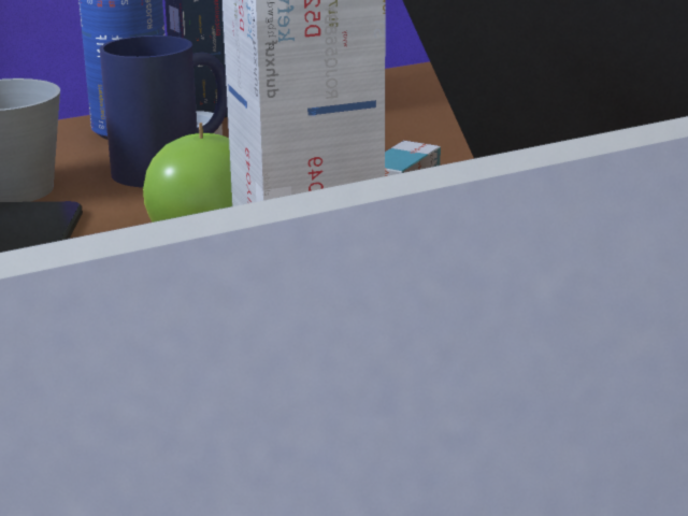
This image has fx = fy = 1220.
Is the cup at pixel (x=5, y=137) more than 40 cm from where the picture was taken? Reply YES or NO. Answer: YES
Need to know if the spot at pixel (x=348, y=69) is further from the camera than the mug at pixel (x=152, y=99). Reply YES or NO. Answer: NO
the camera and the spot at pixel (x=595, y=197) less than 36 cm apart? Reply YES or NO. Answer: NO
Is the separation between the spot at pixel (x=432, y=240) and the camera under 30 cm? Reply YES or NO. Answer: NO
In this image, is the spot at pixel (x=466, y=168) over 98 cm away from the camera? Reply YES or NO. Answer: NO
